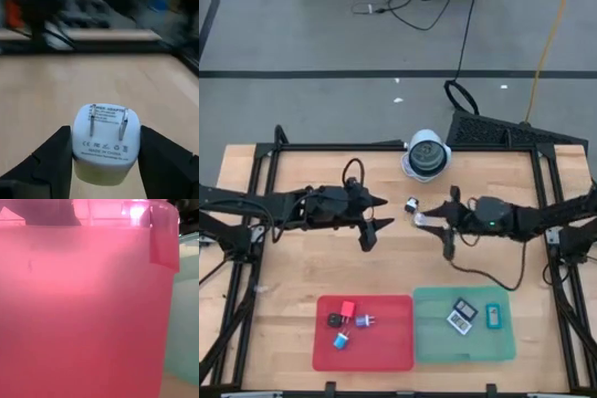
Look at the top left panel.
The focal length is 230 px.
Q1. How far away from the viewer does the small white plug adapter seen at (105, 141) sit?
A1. 91 millimeters.

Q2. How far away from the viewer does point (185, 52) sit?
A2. 605 millimeters.

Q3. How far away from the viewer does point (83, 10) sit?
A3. 2074 millimeters.

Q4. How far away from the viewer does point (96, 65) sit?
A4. 533 millimeters.

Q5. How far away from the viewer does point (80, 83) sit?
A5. 465 millimeters.

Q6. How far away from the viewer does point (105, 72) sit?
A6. 511 millimeters.

